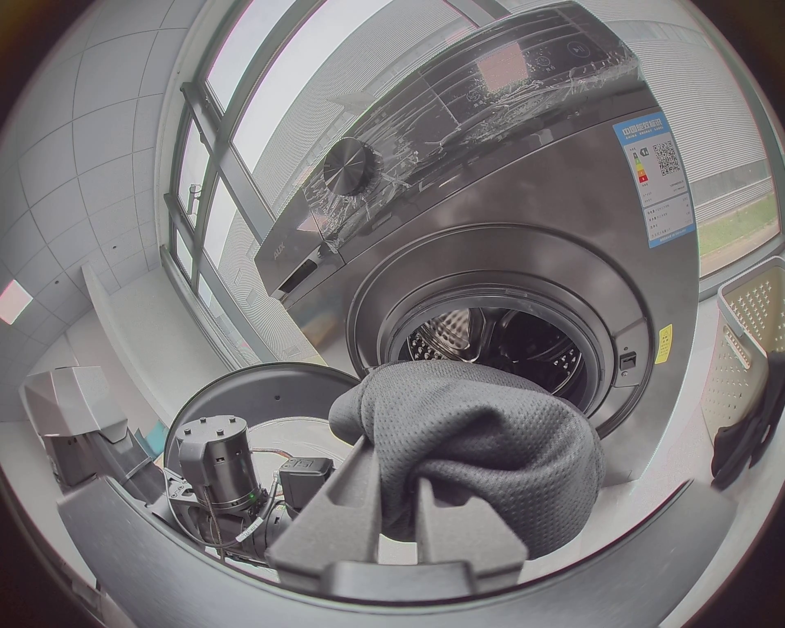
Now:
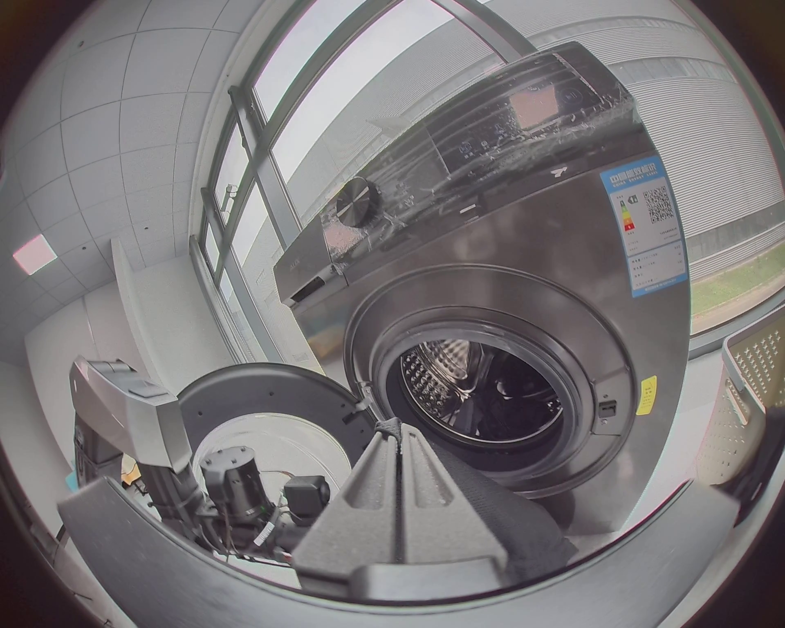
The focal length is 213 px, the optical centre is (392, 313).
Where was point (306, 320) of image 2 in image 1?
[298, 311]
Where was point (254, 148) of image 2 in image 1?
[213, 142]
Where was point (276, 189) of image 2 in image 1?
[242, 180]
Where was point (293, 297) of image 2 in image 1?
[282, 287]
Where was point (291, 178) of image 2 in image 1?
[256, 167]
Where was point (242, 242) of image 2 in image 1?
[213, 243]
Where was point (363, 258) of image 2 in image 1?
[361, 230]
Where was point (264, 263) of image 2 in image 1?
[240, 261]
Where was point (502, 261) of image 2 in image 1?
[520, 216]
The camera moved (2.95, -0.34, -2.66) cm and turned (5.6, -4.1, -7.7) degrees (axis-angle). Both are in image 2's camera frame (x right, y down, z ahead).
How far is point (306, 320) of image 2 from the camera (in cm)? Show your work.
Match in image 1: (298, 311)
Lens distortion: small
Without the rotation = (298, 311) rotated by (-5.6, 4.1, 7.7) degrees = (315, 320)
Parallax in x = 315 - 306 = 9 px, too small to triangulate
Depth ~ 41.0 cm
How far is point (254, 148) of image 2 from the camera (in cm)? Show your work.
Match in image 1: (213, 142)
Lens distortion: too large to triangulate
Depth ~ 115.7 cm
